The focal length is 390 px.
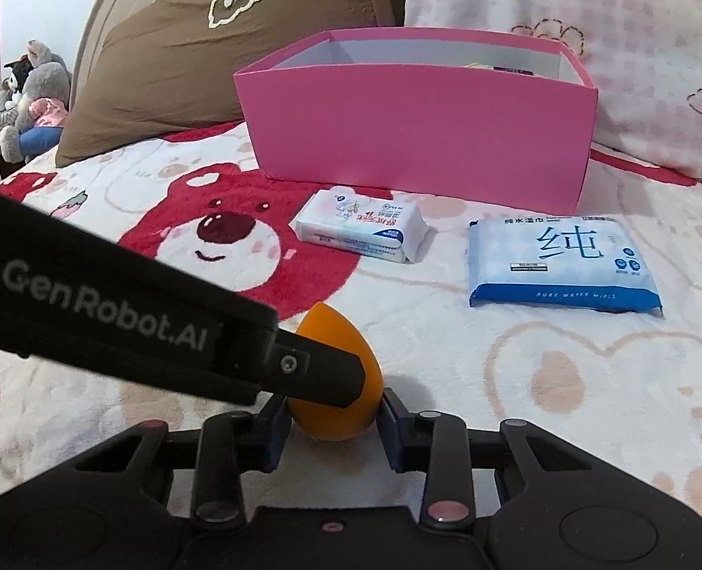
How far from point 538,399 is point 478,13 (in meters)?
0.45

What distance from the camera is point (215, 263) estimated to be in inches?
10.48

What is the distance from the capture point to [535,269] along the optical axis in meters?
0.20

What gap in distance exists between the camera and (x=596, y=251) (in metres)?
0.20

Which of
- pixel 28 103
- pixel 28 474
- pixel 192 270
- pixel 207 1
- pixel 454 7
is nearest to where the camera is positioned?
pixel 28 474

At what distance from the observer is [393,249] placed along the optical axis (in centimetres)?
24.7

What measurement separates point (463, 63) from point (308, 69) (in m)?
0.22

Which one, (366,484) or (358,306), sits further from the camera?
(358,306)

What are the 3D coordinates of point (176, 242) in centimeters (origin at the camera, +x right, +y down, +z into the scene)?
(-14.0, -3.6, 29.3)

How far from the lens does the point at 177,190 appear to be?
1.221 feet

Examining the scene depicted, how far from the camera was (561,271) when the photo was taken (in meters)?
0.20

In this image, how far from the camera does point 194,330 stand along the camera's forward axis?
0.202ft

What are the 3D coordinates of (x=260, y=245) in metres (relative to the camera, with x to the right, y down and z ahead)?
(-0.065, -0.029, 0.277)

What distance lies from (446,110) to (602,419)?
8.67 inches

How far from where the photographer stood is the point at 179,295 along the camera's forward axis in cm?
5.8

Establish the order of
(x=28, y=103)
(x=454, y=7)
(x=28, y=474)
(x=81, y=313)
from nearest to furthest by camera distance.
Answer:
(x=81, y=313) < (x=28, y=474) < (x=454, y=7) < (x=28, y=103)

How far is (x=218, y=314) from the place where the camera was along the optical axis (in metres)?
0.06

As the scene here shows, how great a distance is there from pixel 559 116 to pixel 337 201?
0.564 ft

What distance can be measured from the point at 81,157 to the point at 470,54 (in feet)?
2.12

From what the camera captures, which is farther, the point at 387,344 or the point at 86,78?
the point at 86,78

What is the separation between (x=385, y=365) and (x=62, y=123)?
1281mm

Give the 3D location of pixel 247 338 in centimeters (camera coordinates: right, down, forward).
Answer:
(-1.9, 1.0, 6.8)

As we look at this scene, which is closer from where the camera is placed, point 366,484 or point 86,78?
point 366,484
